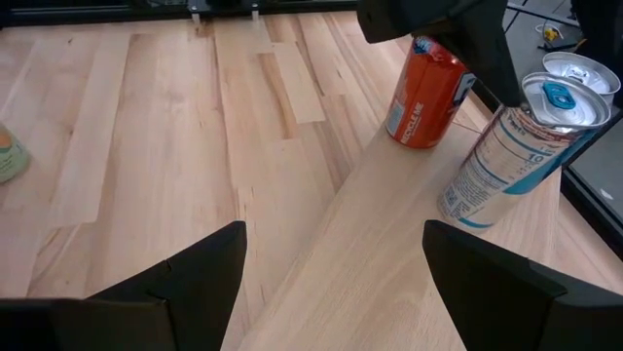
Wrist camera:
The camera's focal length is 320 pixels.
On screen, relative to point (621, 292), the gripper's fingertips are higher.
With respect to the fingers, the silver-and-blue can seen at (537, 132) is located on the right.
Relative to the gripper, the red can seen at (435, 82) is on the right.
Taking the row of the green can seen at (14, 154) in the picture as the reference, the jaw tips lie below it.
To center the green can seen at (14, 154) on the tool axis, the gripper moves 327 millimeters to the left and 38 millimeters down.
